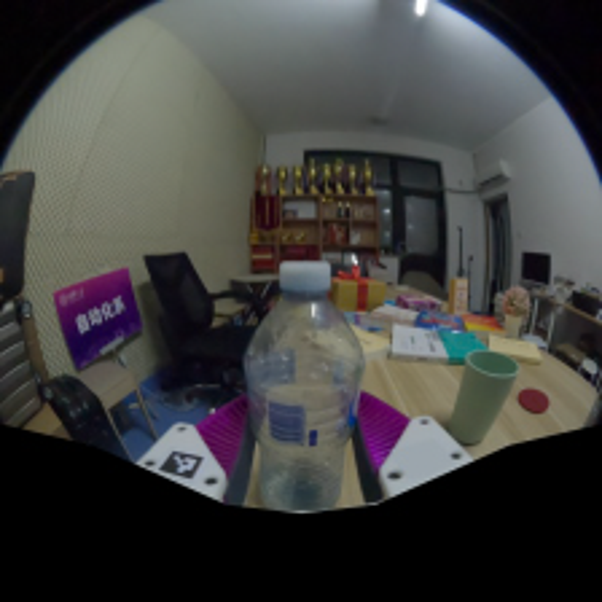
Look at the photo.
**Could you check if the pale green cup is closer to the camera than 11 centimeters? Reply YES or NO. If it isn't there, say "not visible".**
NO

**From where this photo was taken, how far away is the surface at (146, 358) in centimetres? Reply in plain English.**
136 centimeters from the camera.

